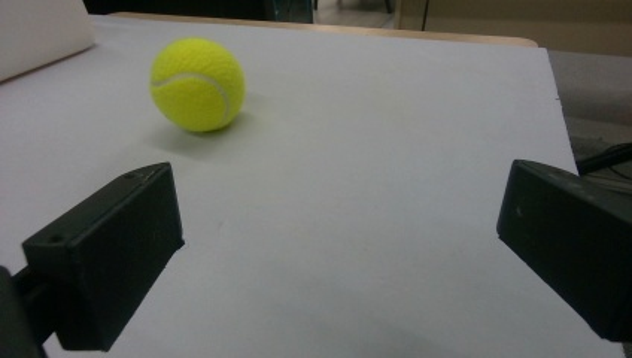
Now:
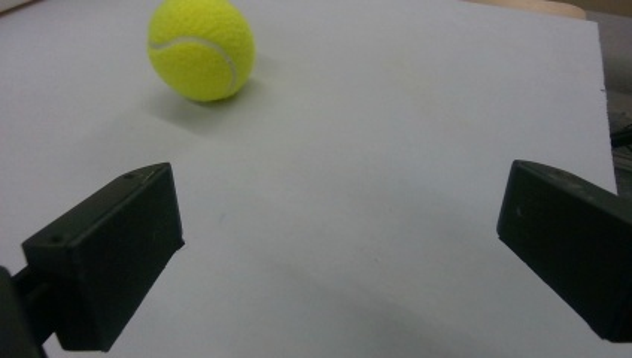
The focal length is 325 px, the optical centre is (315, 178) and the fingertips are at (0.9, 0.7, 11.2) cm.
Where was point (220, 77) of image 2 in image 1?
[214, 107]
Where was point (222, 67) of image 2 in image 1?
[217, 98]
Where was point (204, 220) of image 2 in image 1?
[204, 228]
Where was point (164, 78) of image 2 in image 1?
[164, 112]
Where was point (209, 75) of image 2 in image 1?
[205, 105]
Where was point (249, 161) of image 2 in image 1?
[244, 178]
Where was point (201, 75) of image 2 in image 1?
[198, 105]
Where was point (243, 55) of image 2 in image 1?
[235, 88]
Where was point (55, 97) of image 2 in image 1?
[64, 139]
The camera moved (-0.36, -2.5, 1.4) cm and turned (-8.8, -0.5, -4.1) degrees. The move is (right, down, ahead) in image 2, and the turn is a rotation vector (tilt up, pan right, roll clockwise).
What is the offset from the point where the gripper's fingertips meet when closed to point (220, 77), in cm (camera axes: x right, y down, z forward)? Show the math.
In image 1: (214, 107)
Lens distortion: small
Corrected for the turn = (214, 107) rotated by (8.8, 0.5, 4.1) degrees = (220, 45)
Parallax in y = 45 − 77 = -32 px
Pixels from centre = 45 − 178 = -133 px
Depth = (focal length × move down − pixels from centre × move ahead) / parallax = (325 × (-2.5) − (-133) × 1.4) / (-32) = (-812.5 − (-186.2)) / (-32) = -626.3 / (-32) = 19.6 cm
Right of the camera = (x − centre x) × depth / focal length = (220 − 315) × 19.6 / 325 = -5.7 cm
Down from the camera = (y − centre y) × depth / focal length = (77 − 178) × 19.6 / 325 = -6.1 cm
Offset = (right, down, depth) − fingertips = (-5.7, -6.1, 19.6) − (0.9, 0.7, 11.2) = (-6.6, -6.8, 8.4) cm
If I closed now, would that point be between the fingertips? no
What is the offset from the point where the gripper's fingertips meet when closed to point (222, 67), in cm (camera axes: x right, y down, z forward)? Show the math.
In image 1: (217, 98)
Lens distortion: small
Corrected for the turn = (217, 98) rotated by (8.8, 0.5, 4.1) degrees = (223, 36)
Parallax in y = 36 − 67 = -31 px
Pixels from centre = 36 − 178 = -142 px
Depth = (focal length × move down − pixels from centre × move ahead) / parallax = (325 × (-2.5) − (-142) × 1.4) / (-31) = (-812.5 − (-198.8)) / (-31) = -613.7 / (-31) = 19.8 cm
Right of the camera = (x − centre x) × depth / focal length = (222 − 315) × 19.8 / 325 = -5.7 cm
Down from the camera = (y − centre y) × depth / focal length = (67 − 178) × 19.8 / 325 = -6.8 cm
Offset = (right, down, depth) − fingertips = (-5.7, -6.8, 19.8) − (0.9, 0.7, 11.2) = (-6.6, -7.5, 8.6) cm
If I closed now, would that point be between the fingertips? no
